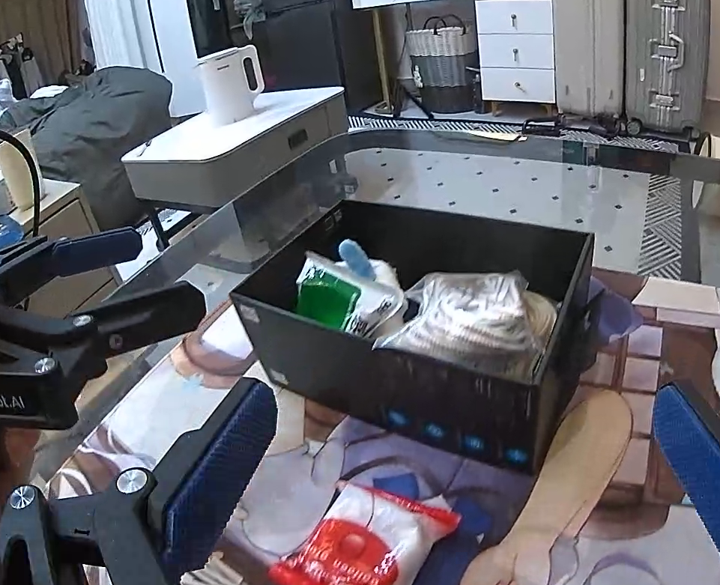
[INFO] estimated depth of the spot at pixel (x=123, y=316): 14.4 cm
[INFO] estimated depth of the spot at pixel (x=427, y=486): 21.6 cm
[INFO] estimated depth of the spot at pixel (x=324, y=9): 199.2 cm
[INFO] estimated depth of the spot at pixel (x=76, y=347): 12.4 cm
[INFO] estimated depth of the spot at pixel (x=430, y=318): 19.5 cm
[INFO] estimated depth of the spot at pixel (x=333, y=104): 134.5 cm
